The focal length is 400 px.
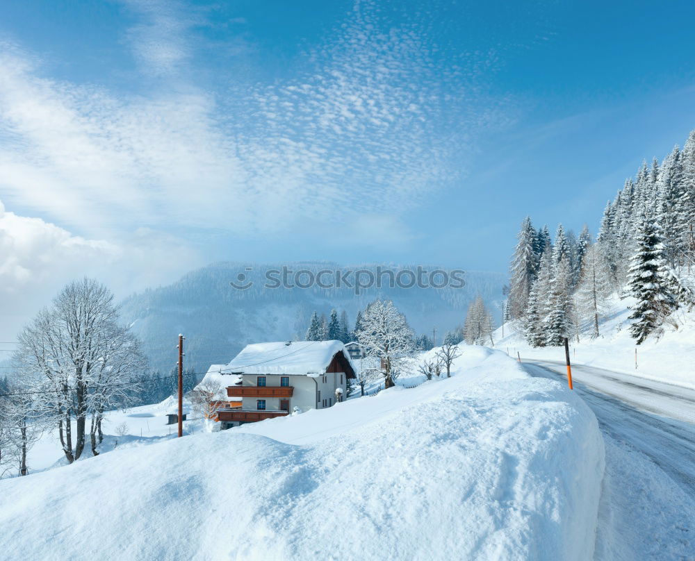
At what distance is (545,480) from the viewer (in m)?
4.51

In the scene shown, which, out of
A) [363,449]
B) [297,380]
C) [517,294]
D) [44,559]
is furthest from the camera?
[517,294]

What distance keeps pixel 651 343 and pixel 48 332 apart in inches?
1840

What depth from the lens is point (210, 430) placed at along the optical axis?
136 feet

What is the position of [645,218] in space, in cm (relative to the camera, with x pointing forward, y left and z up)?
(3662, -2727, 570)

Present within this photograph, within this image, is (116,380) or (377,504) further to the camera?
(116,380)

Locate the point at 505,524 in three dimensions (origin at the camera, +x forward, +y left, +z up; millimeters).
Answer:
(3686, -1457, -2251)

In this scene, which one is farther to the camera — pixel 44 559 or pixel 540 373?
pixel 540 373

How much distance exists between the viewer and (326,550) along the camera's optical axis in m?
3.42

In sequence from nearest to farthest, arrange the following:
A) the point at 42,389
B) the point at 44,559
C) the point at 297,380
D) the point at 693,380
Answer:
the point at 44,559, the point at 693,380, the point at 42,389, the point at 297,380

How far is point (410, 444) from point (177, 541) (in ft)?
9.22

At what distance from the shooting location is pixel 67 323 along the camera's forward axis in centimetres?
2747

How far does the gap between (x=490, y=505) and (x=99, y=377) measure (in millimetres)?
29838

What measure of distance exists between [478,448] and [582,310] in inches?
2486

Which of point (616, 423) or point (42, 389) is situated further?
point (42, 389)

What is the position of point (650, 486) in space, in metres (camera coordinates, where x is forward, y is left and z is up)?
(6.84, -5.17, -3.52)

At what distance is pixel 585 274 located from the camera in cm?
6119

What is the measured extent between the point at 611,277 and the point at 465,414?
77.1m

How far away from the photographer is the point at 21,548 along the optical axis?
143 inches

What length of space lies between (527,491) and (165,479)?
395 cm

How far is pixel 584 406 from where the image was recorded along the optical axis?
873cm

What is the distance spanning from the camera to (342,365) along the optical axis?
157 feet

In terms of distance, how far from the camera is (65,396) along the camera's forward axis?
1020 inches
